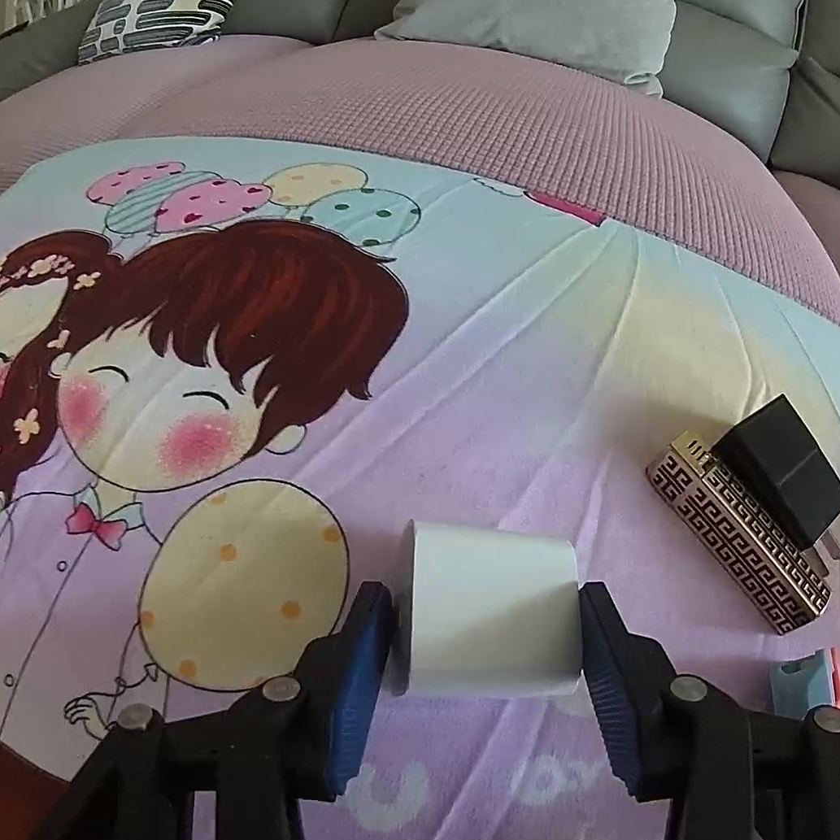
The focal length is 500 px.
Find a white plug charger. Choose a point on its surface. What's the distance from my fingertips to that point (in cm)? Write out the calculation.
Where the fingertips would meet: pixel (477, 599), depth ≈ 13.1 cm
White plug charger: pixel (488, 617), depth ≈ 10.7 cm
Forward = object depth - fingertip depth = 10.7 - 13.1 = -2.4 cm
Right of the fingertips ≈ 0.2 cm
Down from the fingertips ≈ -0.2 cm
Distance = √(forward² + right² + down²) = √((-2.4)² + 0.2² + (-0.2)²) = 2.4 cm
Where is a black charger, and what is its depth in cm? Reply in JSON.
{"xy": [782, 469], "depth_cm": 15.0}
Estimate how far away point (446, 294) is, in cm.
19.5
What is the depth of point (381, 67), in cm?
40.0
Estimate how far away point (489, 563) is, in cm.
11.3
